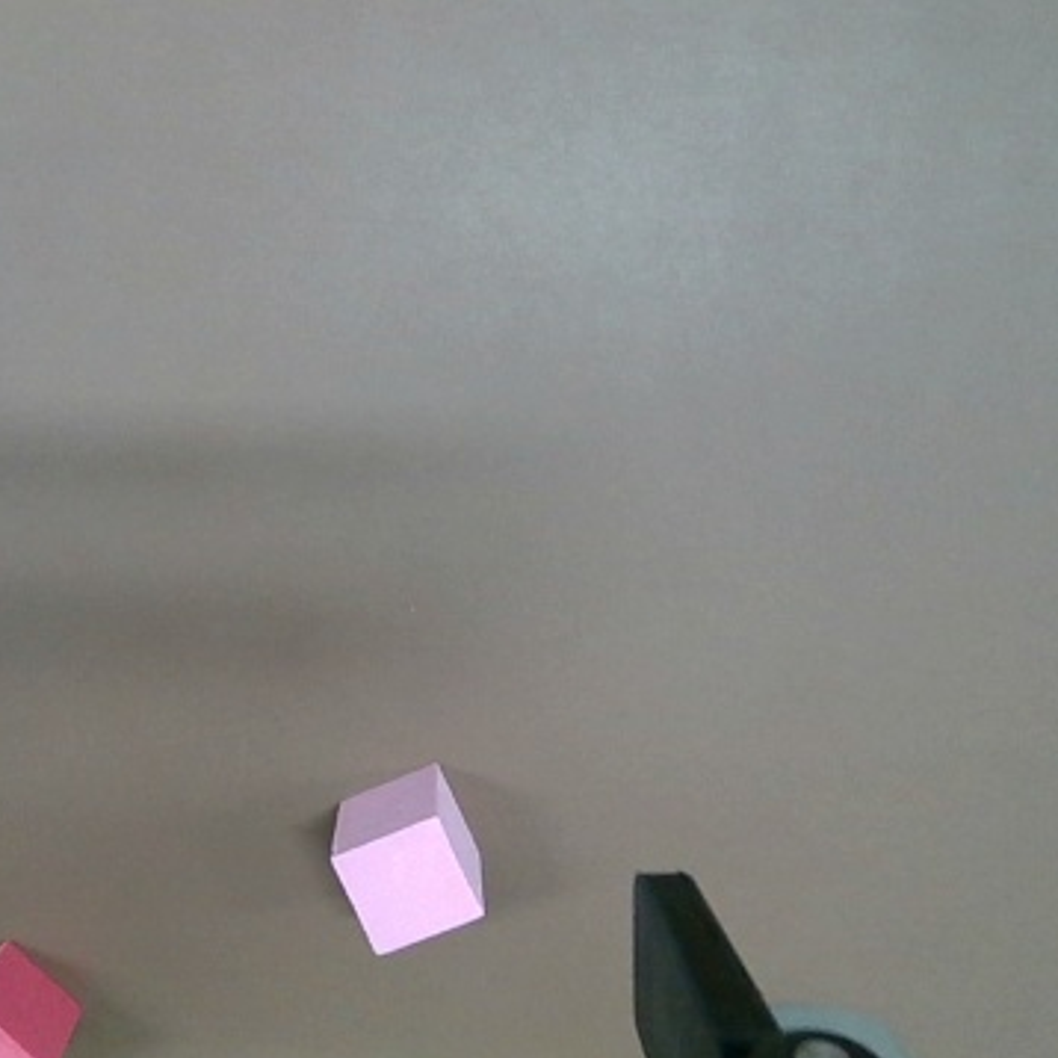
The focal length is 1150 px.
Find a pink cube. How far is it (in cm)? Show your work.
Location: (406, 855)
Edge pixels: (377, 786), (436, 935)
Size in pixels = √((436 − 377)² + (935 − 786)²) = 160 px
Actual size ≈ 8.2 cm
Distance from the camera = focal length × actual size ÷ size in pixels = 1150 × 8.2 ÷ 160 = 58.9 cm
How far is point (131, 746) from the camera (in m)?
0.636
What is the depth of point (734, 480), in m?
0.596
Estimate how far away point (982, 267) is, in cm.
57.3
